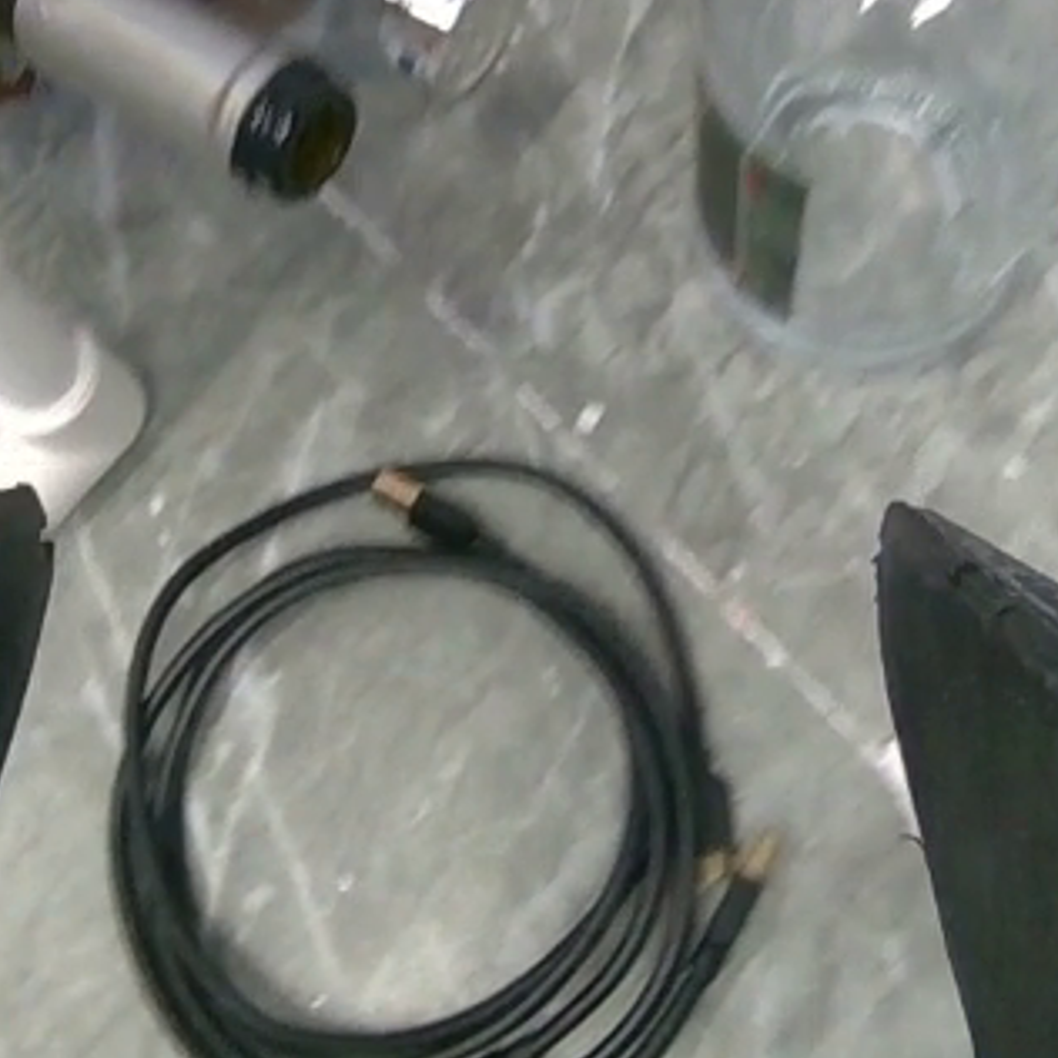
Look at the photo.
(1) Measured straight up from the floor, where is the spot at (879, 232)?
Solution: 89 mm
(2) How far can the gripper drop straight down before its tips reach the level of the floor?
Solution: 252 mm
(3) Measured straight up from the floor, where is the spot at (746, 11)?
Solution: 135 mm
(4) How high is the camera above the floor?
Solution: 397 mm
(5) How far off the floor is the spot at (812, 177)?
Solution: 112 mm
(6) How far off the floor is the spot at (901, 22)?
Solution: 147 mm
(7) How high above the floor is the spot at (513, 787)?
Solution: 0 mm
